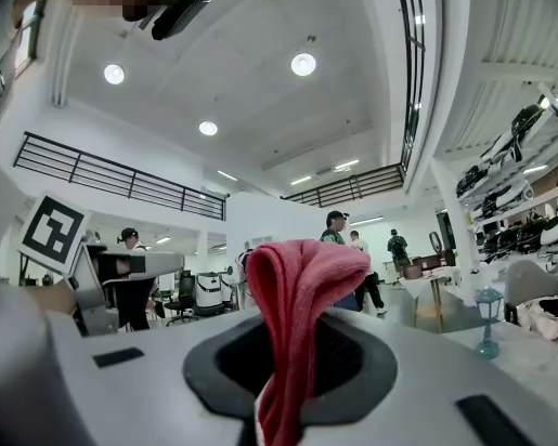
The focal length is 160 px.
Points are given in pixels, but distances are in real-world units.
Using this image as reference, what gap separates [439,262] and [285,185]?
7.05 m

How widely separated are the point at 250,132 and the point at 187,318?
5684 millimetres

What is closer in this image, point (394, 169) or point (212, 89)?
point (212, 89)

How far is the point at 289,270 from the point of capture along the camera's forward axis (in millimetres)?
90

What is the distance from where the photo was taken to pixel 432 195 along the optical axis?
141.30 inches

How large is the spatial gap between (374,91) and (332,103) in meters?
1.36

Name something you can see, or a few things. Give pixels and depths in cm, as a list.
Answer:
- cloth (297, 311): 8.0 cm

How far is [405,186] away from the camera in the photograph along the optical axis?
12.358 ft

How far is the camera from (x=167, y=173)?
408.5 cm

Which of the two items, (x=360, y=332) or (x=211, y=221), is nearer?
(x=360, y=332)

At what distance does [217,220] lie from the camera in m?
5.17

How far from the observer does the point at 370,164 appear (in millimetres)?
5910

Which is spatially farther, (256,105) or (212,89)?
(256,105)

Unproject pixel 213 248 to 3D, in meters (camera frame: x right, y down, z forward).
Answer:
(-2.242, 0.868, 5.446)

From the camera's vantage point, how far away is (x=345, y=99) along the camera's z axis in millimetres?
3999

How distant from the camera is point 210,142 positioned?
514.0cm

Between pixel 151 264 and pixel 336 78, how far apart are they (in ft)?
17.59

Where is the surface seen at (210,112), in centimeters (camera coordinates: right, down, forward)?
(-203.7, -321.0, 409.3)
